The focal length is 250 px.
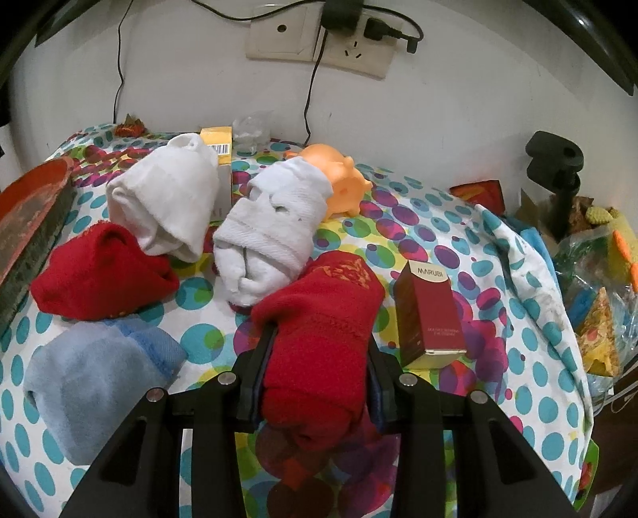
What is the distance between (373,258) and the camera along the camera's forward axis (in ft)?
0.58

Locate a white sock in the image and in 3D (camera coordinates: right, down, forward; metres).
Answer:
[168, 199], at (-0.075, -0.039, 0.101)

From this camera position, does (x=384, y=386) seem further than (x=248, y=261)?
No

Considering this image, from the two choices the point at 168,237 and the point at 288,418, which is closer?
the point at 288,418

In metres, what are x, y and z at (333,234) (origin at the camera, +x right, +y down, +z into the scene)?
(0.010, -0.033, 0.185)

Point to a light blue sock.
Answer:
(92, 383)

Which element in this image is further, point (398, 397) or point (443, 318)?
point (443, 318)

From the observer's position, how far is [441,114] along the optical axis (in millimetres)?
203

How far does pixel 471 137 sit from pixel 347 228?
198 mm

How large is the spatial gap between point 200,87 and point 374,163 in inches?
9.69

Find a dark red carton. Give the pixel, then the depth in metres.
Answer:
(429,315), 0.118 metres

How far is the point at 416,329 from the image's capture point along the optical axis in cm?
11.9

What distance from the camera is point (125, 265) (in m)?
0.09

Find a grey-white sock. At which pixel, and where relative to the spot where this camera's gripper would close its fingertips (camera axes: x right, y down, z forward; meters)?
(275, 223), offset (-0.022, -0.063, -0.013)

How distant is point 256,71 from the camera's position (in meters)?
0.20

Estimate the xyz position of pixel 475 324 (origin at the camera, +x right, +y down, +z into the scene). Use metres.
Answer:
(0.115, 0.035, 0.153)

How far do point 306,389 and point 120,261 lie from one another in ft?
0.35

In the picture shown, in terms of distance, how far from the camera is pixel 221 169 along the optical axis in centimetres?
14.1

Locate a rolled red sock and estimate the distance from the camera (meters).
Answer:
[323,319], 0.087 meters

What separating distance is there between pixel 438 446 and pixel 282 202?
121 mm

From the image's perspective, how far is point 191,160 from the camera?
0.11 metres

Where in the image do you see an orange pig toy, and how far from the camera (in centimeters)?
(343, 179), 16.5 centimeters

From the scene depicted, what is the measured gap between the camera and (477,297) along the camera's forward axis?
17.1 centimetres
